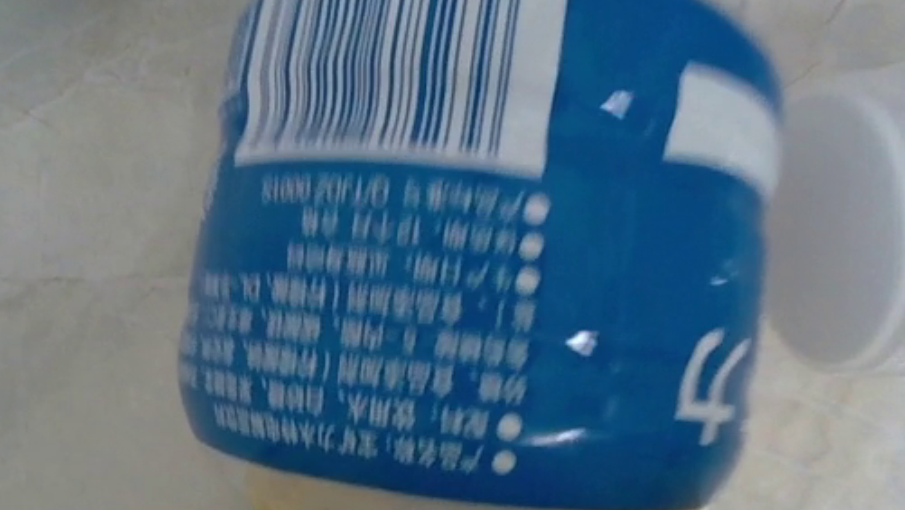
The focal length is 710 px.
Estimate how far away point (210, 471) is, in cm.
11.4
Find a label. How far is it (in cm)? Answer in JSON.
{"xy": [481, 264], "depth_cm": 5.5}
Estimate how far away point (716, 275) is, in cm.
6.0
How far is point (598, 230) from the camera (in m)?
0.056
